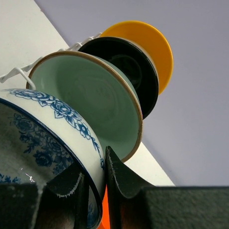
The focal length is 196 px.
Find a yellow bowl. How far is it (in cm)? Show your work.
Pixel: (158, 45)
Opposite edges: (119, 23), (172, 75)
Apparent size = √((172 − 119)² + (75 − 23)²) = 74 px
Physical size ≈ 10.7 cm
Depth = focal length × physical size / apparent size = 196 × 10.7 / 74 = 28.3 cm
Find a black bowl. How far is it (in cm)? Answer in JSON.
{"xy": [135, 65], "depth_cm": 23.0}
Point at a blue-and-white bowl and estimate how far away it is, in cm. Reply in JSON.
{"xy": [22, 134], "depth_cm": 17.4}
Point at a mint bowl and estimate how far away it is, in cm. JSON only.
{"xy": [86, 99], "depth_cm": 19.6}
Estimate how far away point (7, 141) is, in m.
0.172
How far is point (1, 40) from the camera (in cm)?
50.0
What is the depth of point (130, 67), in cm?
23.9
